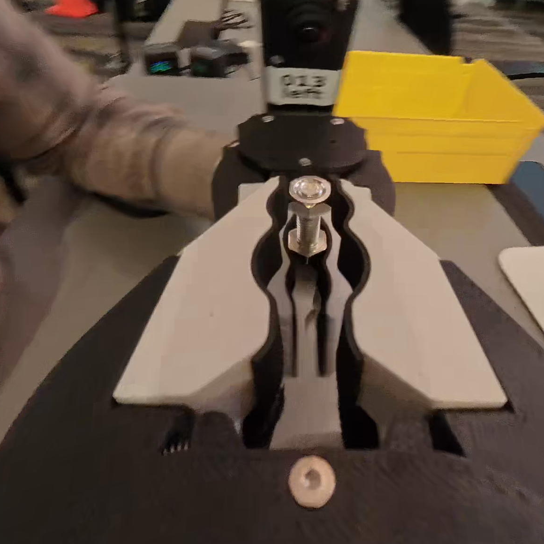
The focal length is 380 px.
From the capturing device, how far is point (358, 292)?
0.099m

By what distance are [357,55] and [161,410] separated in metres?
0.602

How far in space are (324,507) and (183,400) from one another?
0.093 ft

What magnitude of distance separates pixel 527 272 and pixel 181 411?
1.398 ft

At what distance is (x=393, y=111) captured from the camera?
0.590 metres

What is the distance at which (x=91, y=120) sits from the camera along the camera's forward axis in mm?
377

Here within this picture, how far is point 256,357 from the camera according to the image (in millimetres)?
73

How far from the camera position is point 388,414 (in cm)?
7.3

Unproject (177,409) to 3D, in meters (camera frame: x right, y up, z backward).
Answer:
(-0.015, -0.022, -0.068)

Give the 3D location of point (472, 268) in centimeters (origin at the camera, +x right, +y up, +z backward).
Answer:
(21.8, 0.5, -38.8)

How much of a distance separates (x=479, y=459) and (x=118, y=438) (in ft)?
0.178

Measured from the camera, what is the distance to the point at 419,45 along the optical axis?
99.2 cm

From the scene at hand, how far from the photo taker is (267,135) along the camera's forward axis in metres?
0.203

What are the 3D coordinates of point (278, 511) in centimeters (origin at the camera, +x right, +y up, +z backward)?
(0.1, -2.9, -5.1)

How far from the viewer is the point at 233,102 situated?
62.4 cm

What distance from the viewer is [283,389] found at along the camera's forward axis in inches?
12.17
